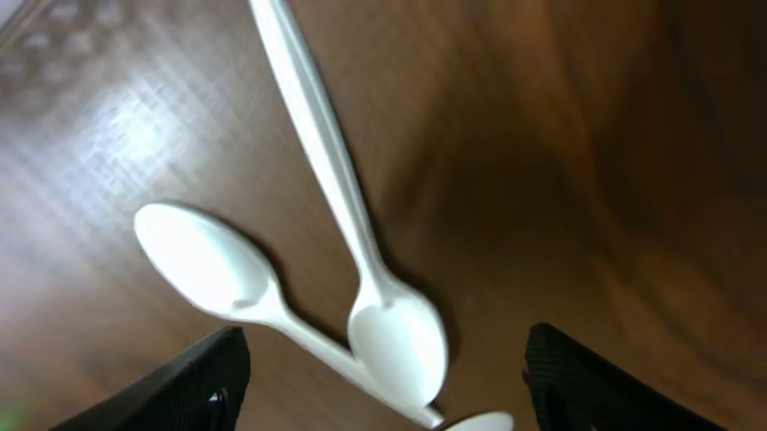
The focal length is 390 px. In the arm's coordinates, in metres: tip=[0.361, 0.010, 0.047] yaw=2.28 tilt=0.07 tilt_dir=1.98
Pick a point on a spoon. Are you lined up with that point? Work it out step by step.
Spoon: at (206, 259)
Going straight down, the gripper lands at: (370, 236)
Gap right in the image ≈ -0.065 m
Gap up in the image ≈ -0.009 m
Image right, in the arm's axes = (cos(yaw), sin(yaw)) = (cos(2.28), sin(2.28)) = (-0.651, 0.759)
Image up, in the arm's axes = (-sin(yaw), cos(yaw)) = (-0.759, -0.651)
Move = gap right · image right + gap up · image up = -0.065 · (-0.651, 0.759) + (-0.009) · (-0.759, -0.651) = (0.049, -0.043) m
Target = tip + move = (0.361, 0.010) + (0.049, -0.043) = (0.410, -0.033) m
Distance to move = √(0.049² + (-0.043)²) = 0.065 m
Lined up (within 0.02 m)? 0.065 ≥ 0.02, so no
